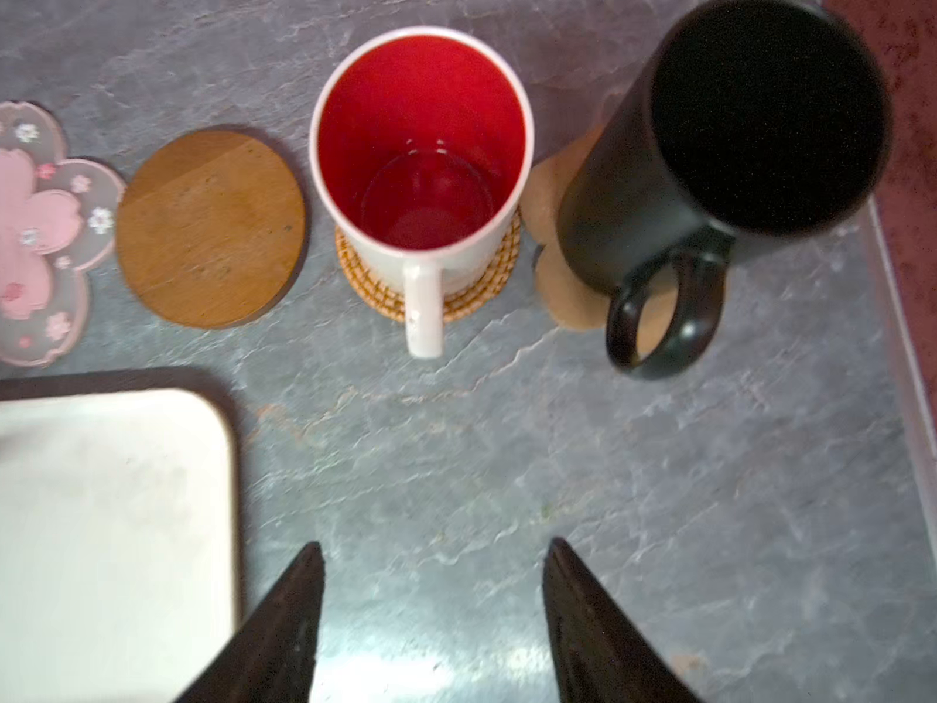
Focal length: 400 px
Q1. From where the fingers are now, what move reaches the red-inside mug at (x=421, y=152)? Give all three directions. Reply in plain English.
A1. Using the gripper's own axes, the move from the fingertips to the red-inside mug at (x=421, y=152) is 0.2 in to the left, 3.1 in up and 7.2 in forward.

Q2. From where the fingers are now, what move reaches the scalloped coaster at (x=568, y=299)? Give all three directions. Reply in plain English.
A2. Using the gripper's own axes, the move from the fingertips to the scalloped coaster at (x=568, y=299) is 3.1 in to the right, 0.4 in up and 5.9 in forward.

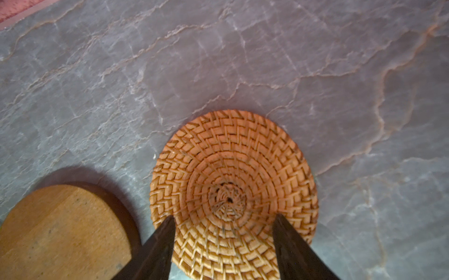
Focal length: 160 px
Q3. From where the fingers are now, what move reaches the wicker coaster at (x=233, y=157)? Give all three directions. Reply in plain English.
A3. Using the gripper's own axes, the move from the fingertips to the wicker coaster is 0.3 in to the right, 1.2 in up and 0.9 in forward.

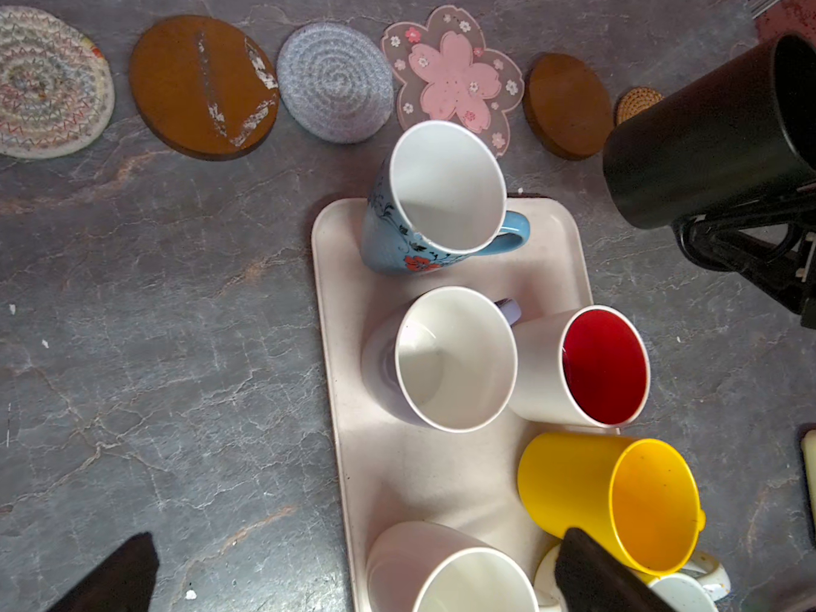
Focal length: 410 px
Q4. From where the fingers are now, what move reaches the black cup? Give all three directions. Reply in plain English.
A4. Using the gripper's own axes, the move from the fingertips to the black cup is 8.5 in to the right, 2.9 in up and 7.8 in forward.

